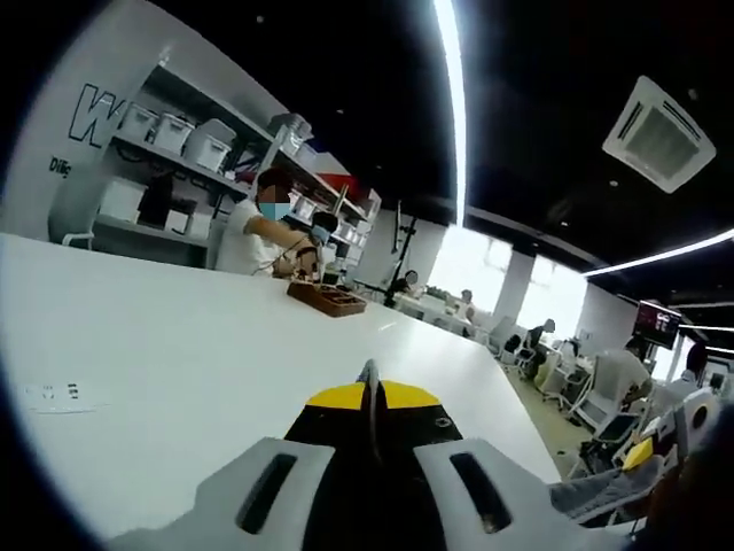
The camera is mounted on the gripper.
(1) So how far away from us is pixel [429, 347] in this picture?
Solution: Approximately 0.94 metres
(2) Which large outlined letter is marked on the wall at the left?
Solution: The letter W.
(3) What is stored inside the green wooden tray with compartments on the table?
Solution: The tray is brown, not green; its contents are unclear.
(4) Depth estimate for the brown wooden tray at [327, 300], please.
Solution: Approximately 0.92 metres
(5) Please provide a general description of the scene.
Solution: The photo shows an indoor workspace with a dark ceiling, bright strip lights and a large white table in the foreground. People are near the far side of the table beside shelves of containers, while others are seated further back near bright windows. The jaws of a gripper are visible at the bottom of the view.
